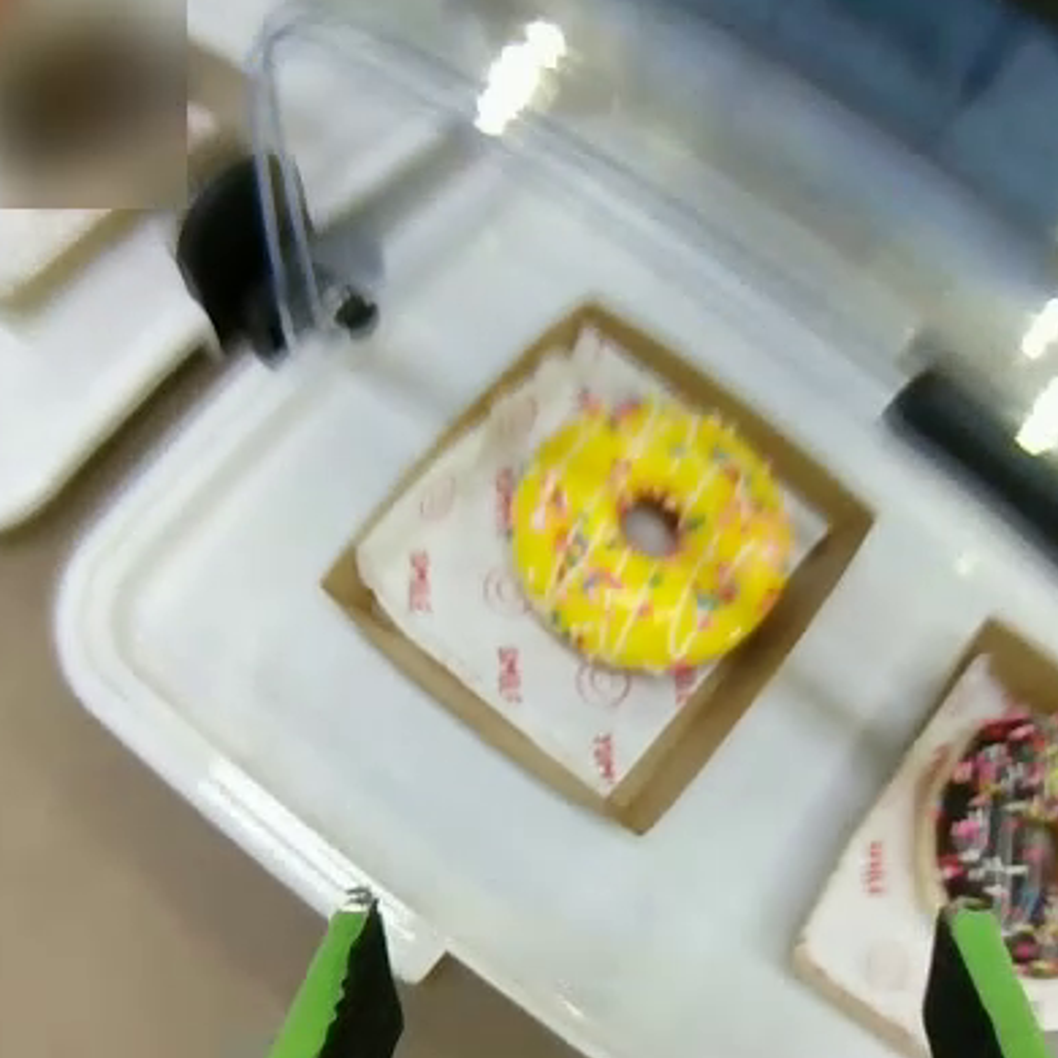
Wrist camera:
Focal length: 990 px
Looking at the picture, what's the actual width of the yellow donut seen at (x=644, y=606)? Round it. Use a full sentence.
From the image, the width of the yellow donut seen at (x=644, y=606) is estimated at 9 centimeters.
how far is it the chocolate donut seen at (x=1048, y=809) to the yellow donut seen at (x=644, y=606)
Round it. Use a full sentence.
The Euclidean distance from the chocolate donut seen at (x=1048, y=809) to the yellow donut seen at (x=644, y=606) measures 15 centimeters.
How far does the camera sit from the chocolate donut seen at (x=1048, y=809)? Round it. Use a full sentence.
Relative to the camera, the chocolate donut seen at (x=1048, y=809) sits at a depth of 31 centimeters.
